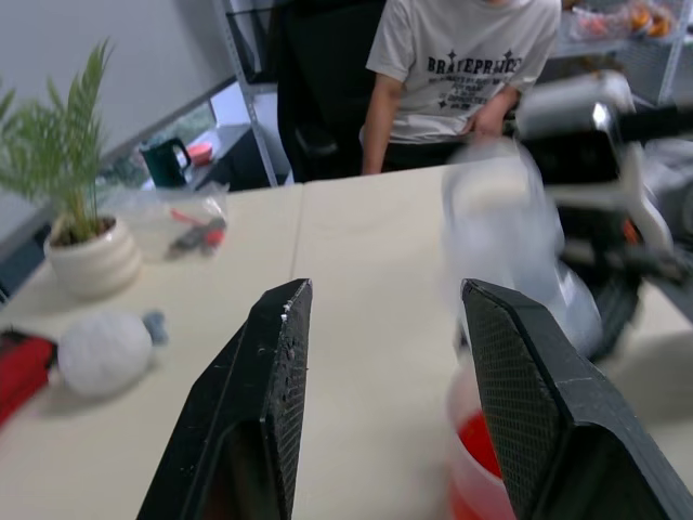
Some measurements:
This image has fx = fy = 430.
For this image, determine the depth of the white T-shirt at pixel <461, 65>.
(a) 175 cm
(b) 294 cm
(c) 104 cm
c
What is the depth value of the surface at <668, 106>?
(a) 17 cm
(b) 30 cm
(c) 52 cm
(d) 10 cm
a
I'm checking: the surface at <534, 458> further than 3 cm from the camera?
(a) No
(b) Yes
b
